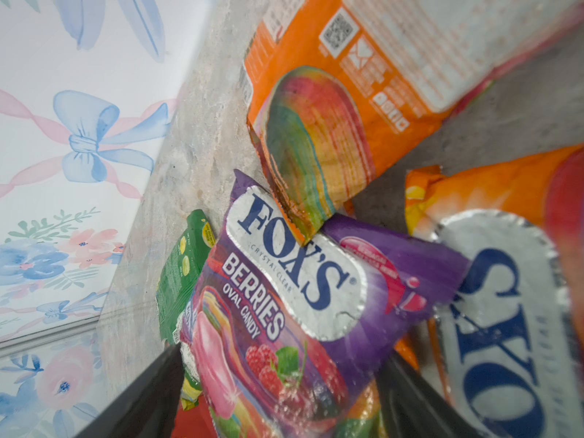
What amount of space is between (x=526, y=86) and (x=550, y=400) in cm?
9.6

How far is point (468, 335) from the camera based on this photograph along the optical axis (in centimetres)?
8.8

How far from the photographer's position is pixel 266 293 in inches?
4.35

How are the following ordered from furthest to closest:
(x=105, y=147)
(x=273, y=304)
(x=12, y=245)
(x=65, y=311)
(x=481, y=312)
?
1. (x=65, y=311)
2. (x=12, y=245)
3. (x=105, y=147)
4. (x=273, y=304)
5. (x=481, y=312)

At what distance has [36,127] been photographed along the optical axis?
267 millimetres

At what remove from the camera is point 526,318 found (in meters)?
0.08

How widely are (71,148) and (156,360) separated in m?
0.35

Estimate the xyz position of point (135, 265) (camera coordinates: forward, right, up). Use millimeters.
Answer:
(415, -274, -77)

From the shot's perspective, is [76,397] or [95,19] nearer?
[95,19]

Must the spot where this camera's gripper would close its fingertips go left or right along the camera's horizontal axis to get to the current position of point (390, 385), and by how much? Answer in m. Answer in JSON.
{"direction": "right", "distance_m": 0.039}

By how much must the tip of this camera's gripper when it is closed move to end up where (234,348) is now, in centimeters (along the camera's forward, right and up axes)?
(1.9, -2.1, -0.6)

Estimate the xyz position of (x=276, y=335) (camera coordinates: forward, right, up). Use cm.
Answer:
(10.3, -0.7, -4.6)

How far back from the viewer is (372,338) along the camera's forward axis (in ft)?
0.28

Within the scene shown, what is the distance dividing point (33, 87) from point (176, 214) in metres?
0.18

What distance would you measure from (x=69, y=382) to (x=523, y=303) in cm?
100.1

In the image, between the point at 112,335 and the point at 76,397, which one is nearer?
the point at 112,335

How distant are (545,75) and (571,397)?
0.10 meters

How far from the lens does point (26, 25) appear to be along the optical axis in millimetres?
202

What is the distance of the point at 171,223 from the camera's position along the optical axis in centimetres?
30.9

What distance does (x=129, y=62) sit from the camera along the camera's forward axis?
0.26 metres

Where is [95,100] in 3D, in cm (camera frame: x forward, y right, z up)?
(27.3, -22.9, 12.9)

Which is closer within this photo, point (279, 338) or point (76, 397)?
point (279, 338)

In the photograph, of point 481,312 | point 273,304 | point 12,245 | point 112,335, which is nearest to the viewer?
point 481,312

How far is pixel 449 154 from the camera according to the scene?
11.1 cm

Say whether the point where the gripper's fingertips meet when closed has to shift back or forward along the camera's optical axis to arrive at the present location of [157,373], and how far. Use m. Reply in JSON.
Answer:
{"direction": "back", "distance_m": 0.020}

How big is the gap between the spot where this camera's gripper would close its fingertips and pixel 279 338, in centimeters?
0.9

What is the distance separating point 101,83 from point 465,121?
34.0cm
